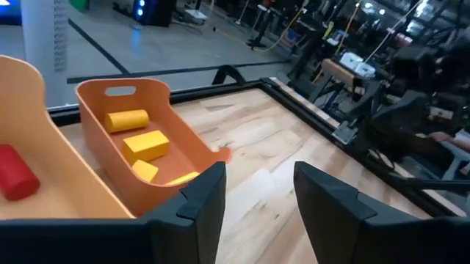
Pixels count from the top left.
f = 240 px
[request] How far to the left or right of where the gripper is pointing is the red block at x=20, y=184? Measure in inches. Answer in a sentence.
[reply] Measured left/right from the fingertips, the red block at x=20, y=184 sits 9.0 in to the left.
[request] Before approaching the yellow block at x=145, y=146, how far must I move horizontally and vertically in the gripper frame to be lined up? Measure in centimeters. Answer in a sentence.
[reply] In the tool frame, pointing the fingers straight at the yellow block at x=145, y=146 calls for a shift of 14.2 cm to the left and 7.6 cm down.
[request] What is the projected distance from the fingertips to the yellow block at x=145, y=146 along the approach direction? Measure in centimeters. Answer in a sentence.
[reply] Measured along the approach axis, the fingertips are short of the yellow block at x=145, y=146 by 21.6 cm.
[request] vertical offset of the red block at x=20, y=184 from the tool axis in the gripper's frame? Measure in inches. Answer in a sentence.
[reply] The TCP, moving up or down in the gripper frame to center on the red block at x=20, y=184, needs to go 2.8 in down.
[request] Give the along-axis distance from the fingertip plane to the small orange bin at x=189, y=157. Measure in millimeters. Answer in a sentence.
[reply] Counting only the direction the gripper points, the small orange bin at x=189, y=157 is ahead of the jaw tips by 256 mm.
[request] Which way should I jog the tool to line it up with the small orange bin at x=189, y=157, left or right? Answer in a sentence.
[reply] Relative to the gripper, the small orange bin at x=189, y=157 is on the left.
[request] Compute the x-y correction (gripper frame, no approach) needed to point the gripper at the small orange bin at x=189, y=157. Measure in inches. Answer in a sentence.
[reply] In the end effector's frame, pointing the fingers straight at the small orange bin at x=189, y=157 calls for a shift of 3.5 in to the left and 4.4 in down.
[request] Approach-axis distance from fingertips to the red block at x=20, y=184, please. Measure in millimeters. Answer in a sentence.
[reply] Measured along the approach axis, the fingertips are short of the red block at x=20, y=184 by 107 mm.
